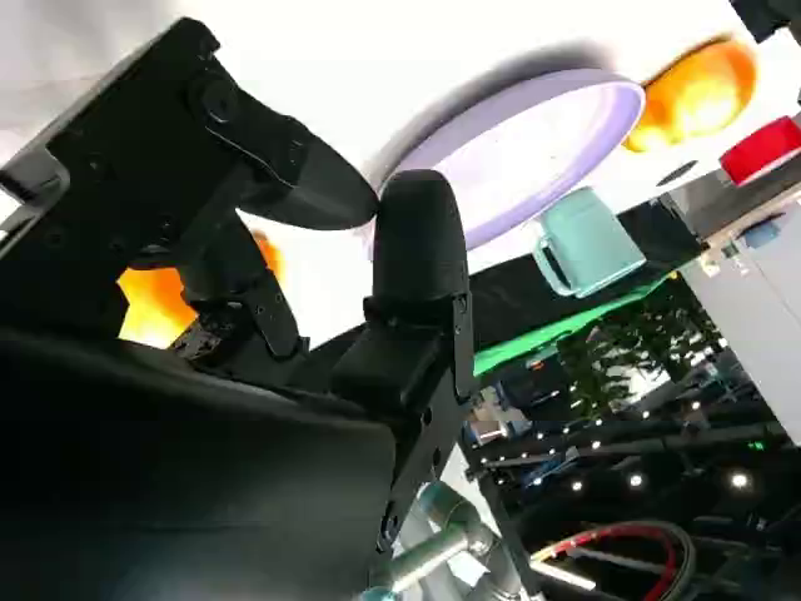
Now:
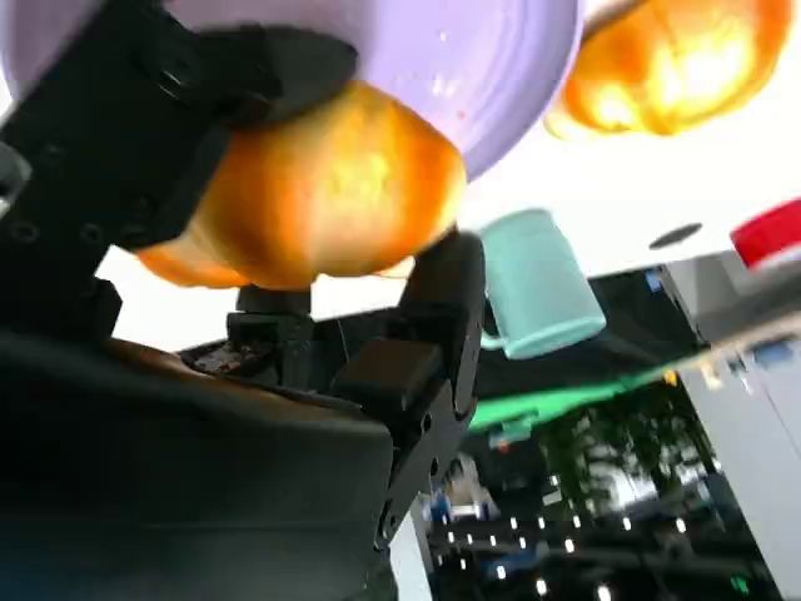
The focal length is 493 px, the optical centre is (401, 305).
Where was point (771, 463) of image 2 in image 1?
[771, 332]
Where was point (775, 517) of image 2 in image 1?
[780, 379]
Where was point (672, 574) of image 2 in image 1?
[694, 449]
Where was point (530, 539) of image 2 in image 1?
[558, 446]
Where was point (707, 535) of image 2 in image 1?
[720, 407]
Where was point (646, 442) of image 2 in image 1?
[655, 336]
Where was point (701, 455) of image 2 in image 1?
[707, 338]
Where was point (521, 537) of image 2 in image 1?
[550, 446]
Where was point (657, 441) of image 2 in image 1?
[665, 333]
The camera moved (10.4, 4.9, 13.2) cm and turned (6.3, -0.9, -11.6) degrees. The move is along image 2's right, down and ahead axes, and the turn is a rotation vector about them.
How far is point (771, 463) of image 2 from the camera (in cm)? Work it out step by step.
Same point in image 1: (771, 332)
Lens distortion: small
Without the rotation = (771, 332) rotated by (-6.3, 0.9, 11.6) degrees = (772, 465)
Shift in y = 465 − 463 = 2 px, too small to triangulate
Depth by eye ≈ 205.8 cm
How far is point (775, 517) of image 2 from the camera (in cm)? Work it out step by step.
Same point in image 1: (780, 379)
Lens distortion: small
Without the rotation = (780, 379) rotated by (-6.3, 0.9, 11.6) degrees = (776, 516)
Shift in x = 776 − 775 = 1 px, too small to triangulate
Depth by eye ≈ 210.9 cm
